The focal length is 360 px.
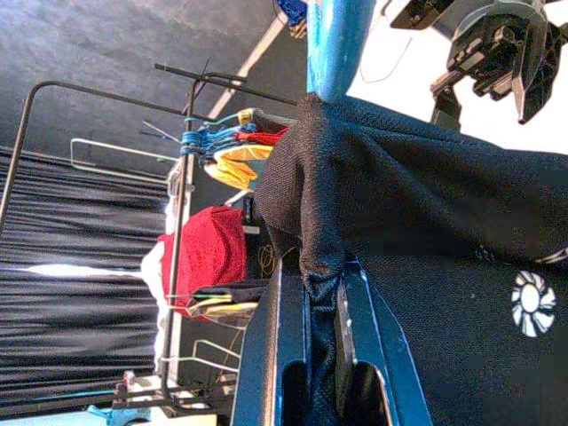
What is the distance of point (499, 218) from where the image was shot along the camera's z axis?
0.415ft

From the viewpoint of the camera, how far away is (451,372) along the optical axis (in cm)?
10.8

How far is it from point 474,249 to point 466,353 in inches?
1.53

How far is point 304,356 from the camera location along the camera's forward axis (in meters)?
0.07

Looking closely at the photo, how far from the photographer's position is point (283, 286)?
0.266ft

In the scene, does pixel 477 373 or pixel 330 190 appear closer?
pixel 330 190

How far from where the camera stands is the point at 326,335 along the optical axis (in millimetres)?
77

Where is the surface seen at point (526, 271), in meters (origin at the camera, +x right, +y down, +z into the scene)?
(0.093, 0.023, 0.136)

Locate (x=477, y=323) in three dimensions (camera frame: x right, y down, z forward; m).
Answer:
(0.065, 0.038, 0.119)

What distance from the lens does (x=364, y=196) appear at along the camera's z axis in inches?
3.83

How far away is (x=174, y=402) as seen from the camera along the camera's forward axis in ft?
2.93

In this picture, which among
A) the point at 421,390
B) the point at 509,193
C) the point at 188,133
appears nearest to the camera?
the point at 421,390

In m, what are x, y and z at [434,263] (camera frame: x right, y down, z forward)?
(0.051, 0.018, 0.122)

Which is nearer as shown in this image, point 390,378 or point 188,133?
point 390,378

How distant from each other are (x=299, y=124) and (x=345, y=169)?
0.61 inches

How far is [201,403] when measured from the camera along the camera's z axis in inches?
35.86

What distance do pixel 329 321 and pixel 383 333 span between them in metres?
0.01

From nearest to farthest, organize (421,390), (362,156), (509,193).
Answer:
1. (421,390)
2. (362,156)
3. (509,193)

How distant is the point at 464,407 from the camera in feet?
0.34

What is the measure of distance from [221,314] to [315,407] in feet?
3.00

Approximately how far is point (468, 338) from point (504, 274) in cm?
3.2

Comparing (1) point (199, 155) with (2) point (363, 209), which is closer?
(2) point (363, 209)

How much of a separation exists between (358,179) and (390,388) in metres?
0.05
